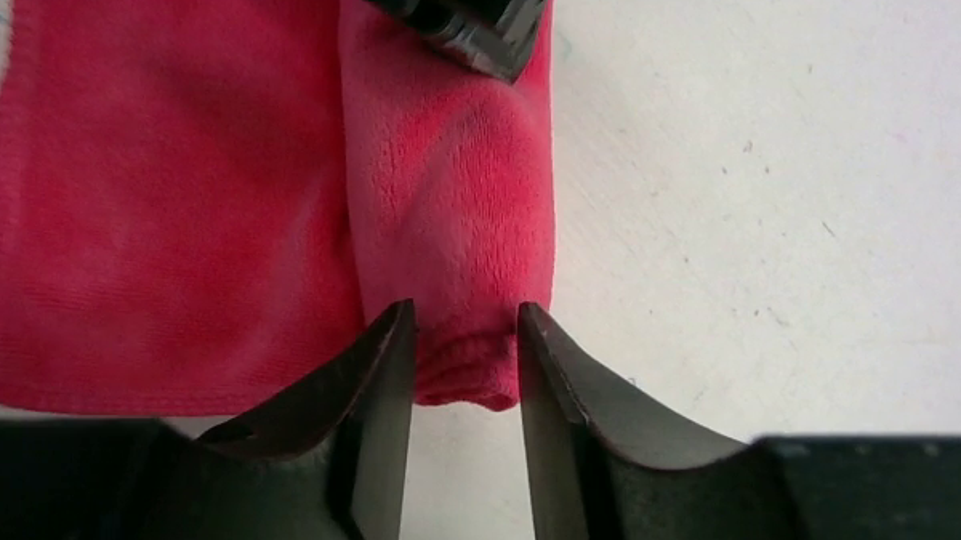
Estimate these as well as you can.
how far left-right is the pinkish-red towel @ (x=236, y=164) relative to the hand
Maybe 7.0 centimeters left.
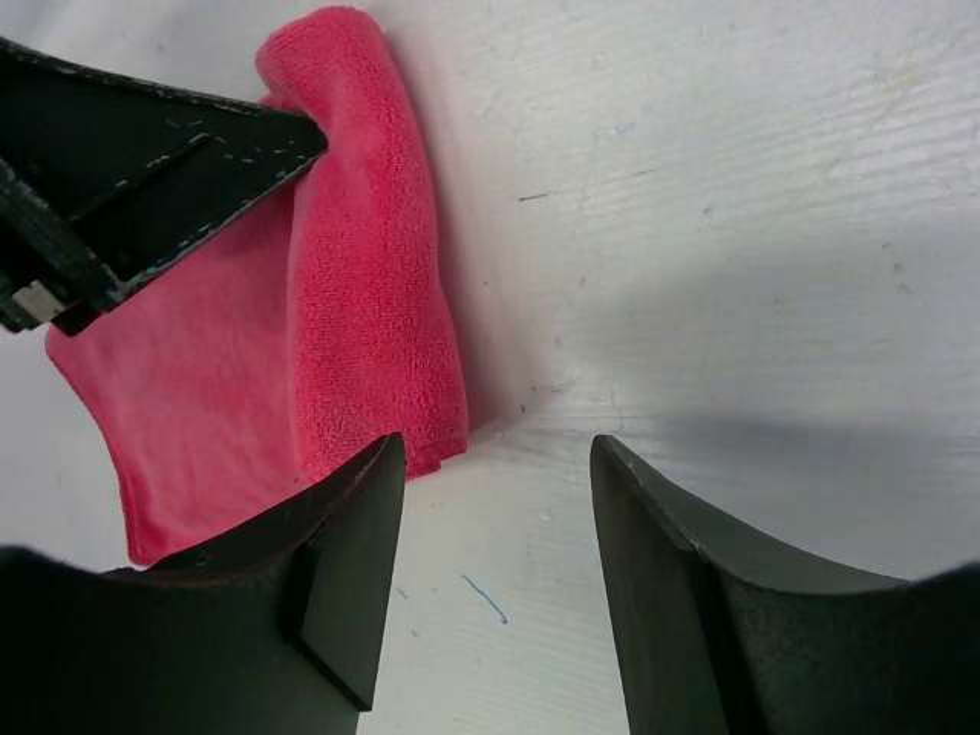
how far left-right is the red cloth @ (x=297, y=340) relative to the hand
Maybe 6.2 centimeters left.
